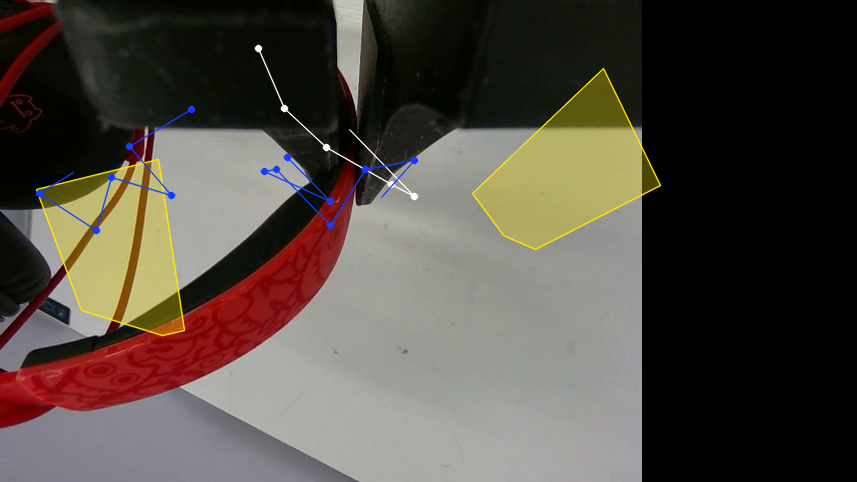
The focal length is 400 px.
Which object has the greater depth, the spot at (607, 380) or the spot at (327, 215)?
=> the spot at (607, 380)
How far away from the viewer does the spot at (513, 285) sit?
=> 17.1 in
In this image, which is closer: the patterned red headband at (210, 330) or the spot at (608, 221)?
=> the patterned red headband at (210, 330)
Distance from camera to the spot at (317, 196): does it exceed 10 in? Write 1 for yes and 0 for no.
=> 0
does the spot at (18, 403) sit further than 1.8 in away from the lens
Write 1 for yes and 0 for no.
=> 1
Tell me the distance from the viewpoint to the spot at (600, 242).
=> 15.8 in
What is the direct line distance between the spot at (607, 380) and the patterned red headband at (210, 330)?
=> 18.8 in
